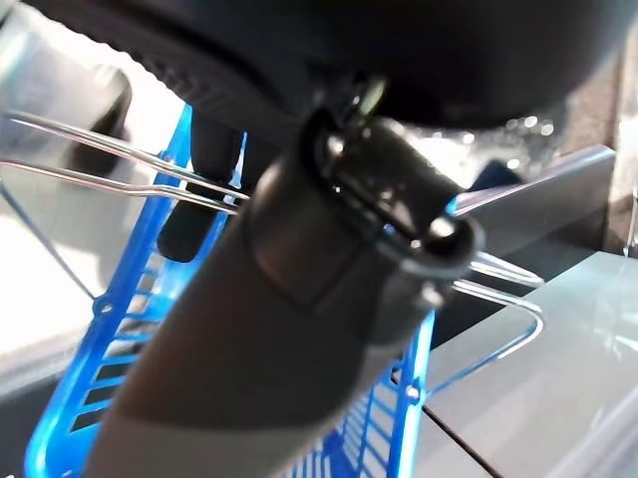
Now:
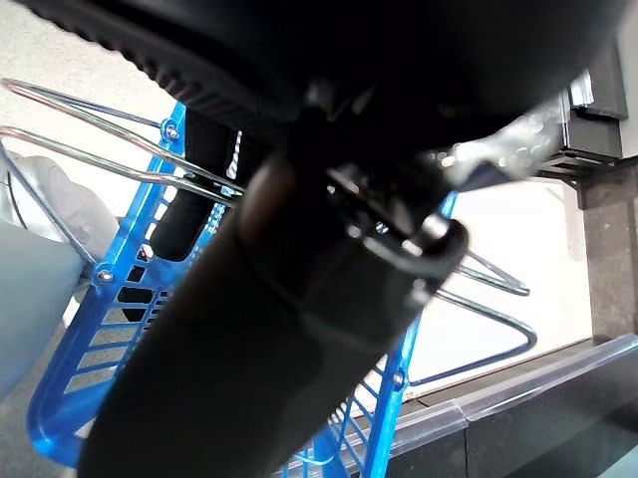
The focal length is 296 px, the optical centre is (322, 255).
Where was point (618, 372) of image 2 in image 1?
[569, 195]
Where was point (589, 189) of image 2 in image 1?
out of view
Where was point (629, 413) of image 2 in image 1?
[577, 238]
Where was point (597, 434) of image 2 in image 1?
[534, 259]
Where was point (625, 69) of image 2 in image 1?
out of view
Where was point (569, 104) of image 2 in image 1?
out of view
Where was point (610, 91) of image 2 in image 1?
out of view
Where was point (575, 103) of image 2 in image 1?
out of view
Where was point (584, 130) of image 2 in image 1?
out of view
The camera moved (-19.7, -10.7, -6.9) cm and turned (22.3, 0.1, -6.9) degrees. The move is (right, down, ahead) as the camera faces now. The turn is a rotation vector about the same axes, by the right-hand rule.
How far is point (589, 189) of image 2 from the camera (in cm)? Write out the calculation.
Same point in image 1: out of view, so can't triangulate
Depth by eye ≈ 97.3 cm
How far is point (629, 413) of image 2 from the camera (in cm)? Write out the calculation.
Same point in image 1: (577, 238)
Lens distortion: too large to triangulate
Depth by eye ≈ 81.2 cm
